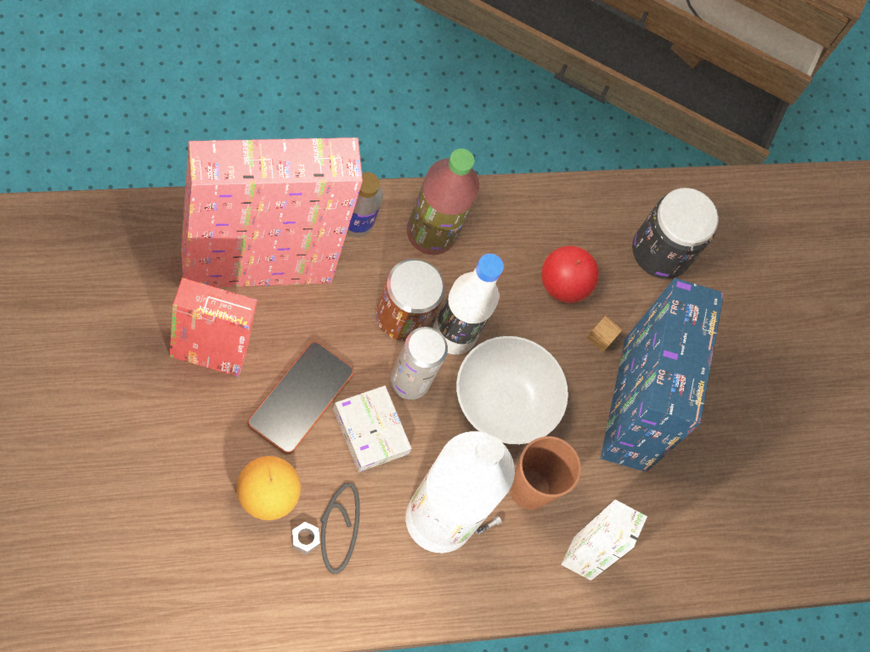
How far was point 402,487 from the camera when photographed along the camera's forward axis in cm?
201.2

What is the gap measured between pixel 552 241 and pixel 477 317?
25.8 centimetres

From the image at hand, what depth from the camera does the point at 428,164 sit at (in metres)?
3.224

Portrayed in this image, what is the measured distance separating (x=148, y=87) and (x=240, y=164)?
1.460 meters

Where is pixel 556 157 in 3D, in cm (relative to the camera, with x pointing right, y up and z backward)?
(25.1, 34.8, -328.2)

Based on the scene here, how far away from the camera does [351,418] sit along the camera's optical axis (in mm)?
2003

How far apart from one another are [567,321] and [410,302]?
25.8cm

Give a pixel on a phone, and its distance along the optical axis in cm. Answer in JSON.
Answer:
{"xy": [301, 397], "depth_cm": 202.2}

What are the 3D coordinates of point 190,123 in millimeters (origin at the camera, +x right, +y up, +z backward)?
(-485, 403, -3163)

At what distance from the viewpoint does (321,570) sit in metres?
1.956

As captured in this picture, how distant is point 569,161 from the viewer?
3283mm

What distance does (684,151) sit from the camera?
3340mm

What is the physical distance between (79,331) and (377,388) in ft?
1.257

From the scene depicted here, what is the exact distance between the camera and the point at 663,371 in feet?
6.213

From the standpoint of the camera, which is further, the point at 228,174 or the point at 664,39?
the point at 664,39

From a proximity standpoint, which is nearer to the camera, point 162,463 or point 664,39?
point 162,463

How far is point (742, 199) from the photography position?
2.249 m

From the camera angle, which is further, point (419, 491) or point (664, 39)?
point (664, 39)
